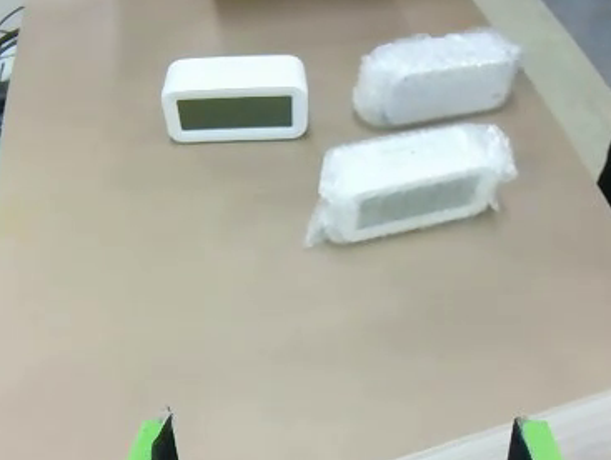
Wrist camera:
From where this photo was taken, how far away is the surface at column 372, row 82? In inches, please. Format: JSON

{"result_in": 21.9}

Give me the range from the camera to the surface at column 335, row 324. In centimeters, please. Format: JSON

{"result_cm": 47.8}

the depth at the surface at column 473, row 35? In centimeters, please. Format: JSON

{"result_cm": 57.7}

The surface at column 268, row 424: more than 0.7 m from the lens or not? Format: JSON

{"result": false}

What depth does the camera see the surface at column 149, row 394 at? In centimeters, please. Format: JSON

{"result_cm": 43.9}

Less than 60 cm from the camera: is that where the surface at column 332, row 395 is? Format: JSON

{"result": true}

